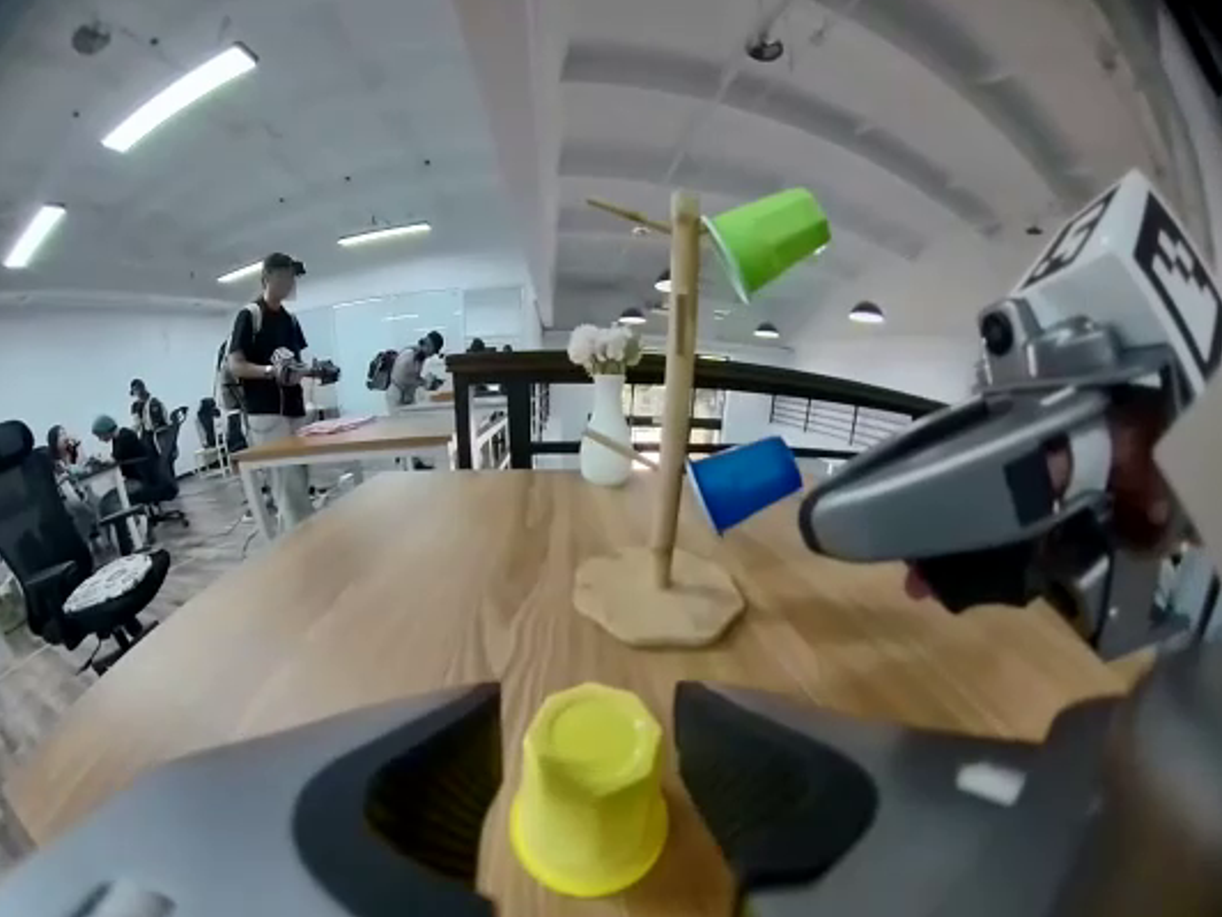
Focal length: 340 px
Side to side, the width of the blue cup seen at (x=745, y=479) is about 5.1 centimeters.
